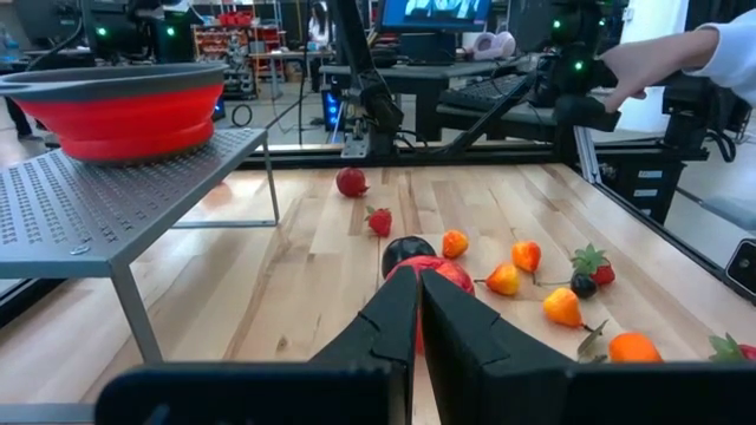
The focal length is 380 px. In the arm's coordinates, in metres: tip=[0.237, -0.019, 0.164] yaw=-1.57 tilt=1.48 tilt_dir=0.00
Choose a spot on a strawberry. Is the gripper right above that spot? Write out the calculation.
Strawberry: at (382, 229)
Going straight down, the gripper lands: below the picture
Offset right in the picture: about -0.014 m
Offset up in the picture: about 0.397 m
Picture right, in the arm's axes = (cos(yaw), sin(yaw)) = (cos(-1.57), sin(-1.57)) = (0.001, -1.000)
Picture up, in the arm's axes = (-sin(yaw), cos(yaw)) = (1.000, 0.001)
Move = offset right * picture right + offset up * picture up = -0.014 * (0.001, -1.000) + 0.397 * (1.000, 0.001) = (0.397, 0.014) m
Goal = tip + move = (0.237, -0.019) + (0.397, 0.014) = (0.634, -0.005) m
Distance to move = sqrt(0.397^2 + 0.014^2) = 0.397 m
Lined up (within 0.02 m)? 0.397 >= 0.02, so no
